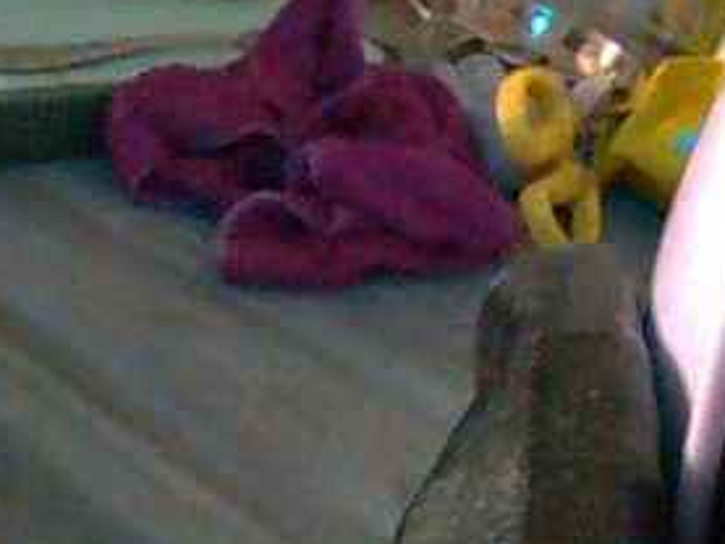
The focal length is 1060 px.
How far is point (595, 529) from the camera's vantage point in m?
0.057

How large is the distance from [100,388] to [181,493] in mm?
37

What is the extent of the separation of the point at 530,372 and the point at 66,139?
0.287 metres

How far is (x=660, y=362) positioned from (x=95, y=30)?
336 mm

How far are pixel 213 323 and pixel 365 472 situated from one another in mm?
63

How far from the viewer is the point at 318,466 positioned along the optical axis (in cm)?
24.5

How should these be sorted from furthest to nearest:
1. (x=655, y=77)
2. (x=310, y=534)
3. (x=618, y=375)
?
(x=655, y=77), (x=310, y=534), (x=618, y=375)

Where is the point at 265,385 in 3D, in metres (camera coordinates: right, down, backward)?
(-0.023, 0.028, -0.267)

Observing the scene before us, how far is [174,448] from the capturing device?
0.239 m

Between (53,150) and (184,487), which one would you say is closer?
(184,487)

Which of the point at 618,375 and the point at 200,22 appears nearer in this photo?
the point at 618,375

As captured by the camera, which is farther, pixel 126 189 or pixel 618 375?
pixel 126 189

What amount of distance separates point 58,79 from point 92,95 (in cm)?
1.2

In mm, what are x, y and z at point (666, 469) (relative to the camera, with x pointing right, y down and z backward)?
(19, 12, -65)

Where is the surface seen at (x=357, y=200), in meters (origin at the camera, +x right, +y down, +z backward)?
(-0.001, -0.021, -0.302)

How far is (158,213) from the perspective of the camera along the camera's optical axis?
32.4cm

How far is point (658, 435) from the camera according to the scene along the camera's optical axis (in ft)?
0.210

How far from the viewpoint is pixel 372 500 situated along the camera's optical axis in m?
0.240

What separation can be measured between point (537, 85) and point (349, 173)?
9.5cm

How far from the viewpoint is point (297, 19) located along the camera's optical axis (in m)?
0.359

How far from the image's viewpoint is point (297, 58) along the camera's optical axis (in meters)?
0.355

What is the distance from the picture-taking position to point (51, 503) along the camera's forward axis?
0.219 metres

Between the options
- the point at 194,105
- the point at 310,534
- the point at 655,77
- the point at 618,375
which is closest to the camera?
the point at 618,375
